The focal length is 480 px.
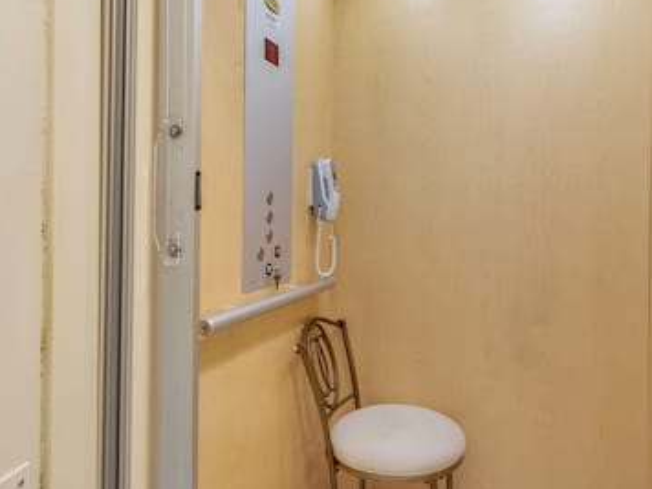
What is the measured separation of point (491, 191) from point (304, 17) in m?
0.99

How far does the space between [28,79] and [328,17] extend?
1507 mm

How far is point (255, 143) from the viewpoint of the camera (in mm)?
1472

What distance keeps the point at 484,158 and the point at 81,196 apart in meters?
1.47

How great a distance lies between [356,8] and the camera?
78.0 inches

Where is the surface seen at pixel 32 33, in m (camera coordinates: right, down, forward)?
(-0.42, -0.31, 0.73)

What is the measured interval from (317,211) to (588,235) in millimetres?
1047

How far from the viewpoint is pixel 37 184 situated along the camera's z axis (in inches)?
30.0

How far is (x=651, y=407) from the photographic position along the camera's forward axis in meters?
1.63

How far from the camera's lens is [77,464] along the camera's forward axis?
861 millimetres

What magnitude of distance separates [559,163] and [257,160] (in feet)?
3.76

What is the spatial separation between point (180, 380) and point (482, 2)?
5.71ft

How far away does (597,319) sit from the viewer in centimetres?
172

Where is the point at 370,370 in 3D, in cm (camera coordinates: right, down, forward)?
(21, 53, 206)

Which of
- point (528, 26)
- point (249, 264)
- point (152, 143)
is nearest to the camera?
point (152, 143)

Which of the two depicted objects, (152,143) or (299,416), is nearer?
(152,143)

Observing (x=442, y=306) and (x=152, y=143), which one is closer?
(x=152, y=143)

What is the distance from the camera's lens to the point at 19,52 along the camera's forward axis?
71 centimetres

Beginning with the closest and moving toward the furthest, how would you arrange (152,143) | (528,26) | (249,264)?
(152,143)
(249,264)
(528,26)

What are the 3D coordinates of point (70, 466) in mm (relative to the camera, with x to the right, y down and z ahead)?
(-405, 354, 846)

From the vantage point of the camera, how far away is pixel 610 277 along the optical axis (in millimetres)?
1699

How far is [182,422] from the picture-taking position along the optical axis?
0.99m
